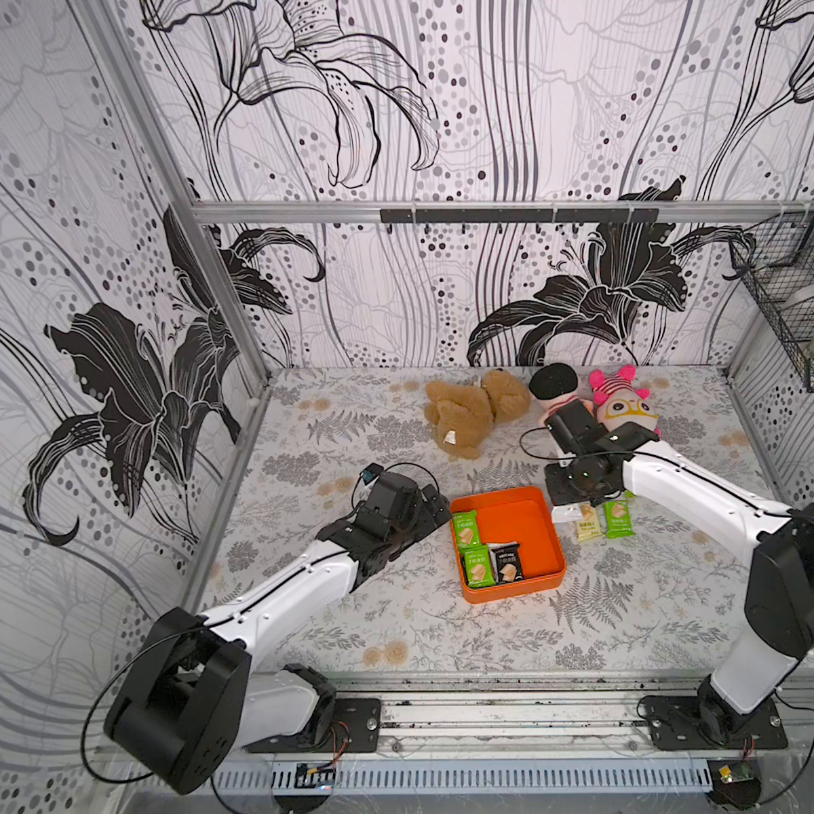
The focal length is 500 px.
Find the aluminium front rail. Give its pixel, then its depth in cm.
(501, 712), 76.9 cm
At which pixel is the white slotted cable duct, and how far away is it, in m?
(586, 776), 0.713 m
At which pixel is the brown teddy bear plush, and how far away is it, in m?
(463, 418), 1.012 m
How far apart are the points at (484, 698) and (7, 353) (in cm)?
79.5
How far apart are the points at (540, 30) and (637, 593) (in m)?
0.927
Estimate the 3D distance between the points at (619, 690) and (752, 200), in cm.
91.7
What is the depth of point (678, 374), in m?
1.236
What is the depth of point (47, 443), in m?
0.652
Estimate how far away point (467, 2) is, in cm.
71.9
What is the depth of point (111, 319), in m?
0.754
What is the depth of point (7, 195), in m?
0.583
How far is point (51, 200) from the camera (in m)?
0.644
